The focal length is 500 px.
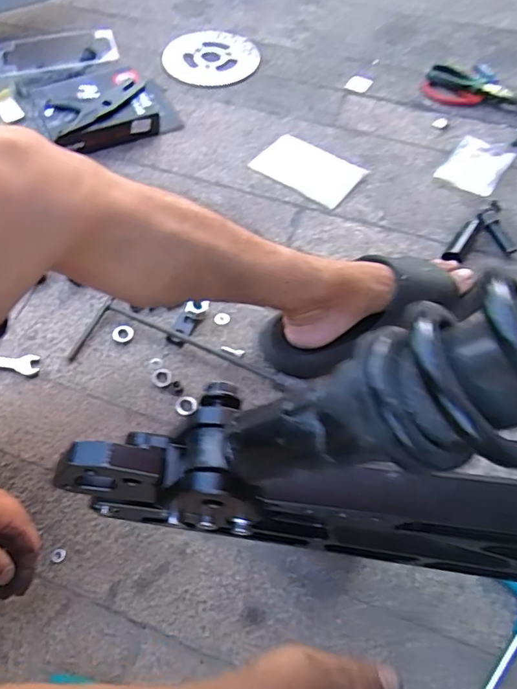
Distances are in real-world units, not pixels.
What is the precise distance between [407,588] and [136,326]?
15.86 inches

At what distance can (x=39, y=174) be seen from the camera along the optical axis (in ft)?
1.208

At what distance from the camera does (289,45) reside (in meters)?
1.000

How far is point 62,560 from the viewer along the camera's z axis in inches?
18.02

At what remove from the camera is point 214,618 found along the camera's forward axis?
1.524 ft

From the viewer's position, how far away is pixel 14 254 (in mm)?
371

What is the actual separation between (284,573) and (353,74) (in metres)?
0.838

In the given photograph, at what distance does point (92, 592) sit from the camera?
451mm

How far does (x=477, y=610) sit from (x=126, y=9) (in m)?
1.104

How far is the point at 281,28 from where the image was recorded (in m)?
1.018

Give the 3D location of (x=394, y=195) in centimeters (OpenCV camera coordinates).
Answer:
(17.3, -21.1, 81.4)

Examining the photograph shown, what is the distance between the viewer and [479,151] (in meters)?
0.890

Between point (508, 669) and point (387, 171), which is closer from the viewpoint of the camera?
point (508, 669)

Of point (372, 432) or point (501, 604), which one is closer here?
point (372, 432)

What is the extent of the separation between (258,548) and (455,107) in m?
0.783

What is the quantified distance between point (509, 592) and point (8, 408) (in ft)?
1.770

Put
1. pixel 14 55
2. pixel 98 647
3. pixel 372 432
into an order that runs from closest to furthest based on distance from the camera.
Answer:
pixel 372 432 → pixel 98 647 → pixel 14 55

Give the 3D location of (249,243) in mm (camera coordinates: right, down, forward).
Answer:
(-22, -100, 528)

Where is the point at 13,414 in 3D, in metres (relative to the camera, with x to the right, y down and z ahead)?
(-0.289, 0.083, 0.527)

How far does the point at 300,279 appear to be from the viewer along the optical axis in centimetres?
55.2

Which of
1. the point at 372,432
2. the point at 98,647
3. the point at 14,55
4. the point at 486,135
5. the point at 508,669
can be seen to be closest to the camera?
the point at 372,432

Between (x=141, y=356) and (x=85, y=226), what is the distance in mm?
224

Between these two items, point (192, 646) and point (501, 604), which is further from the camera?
point (501, 604)
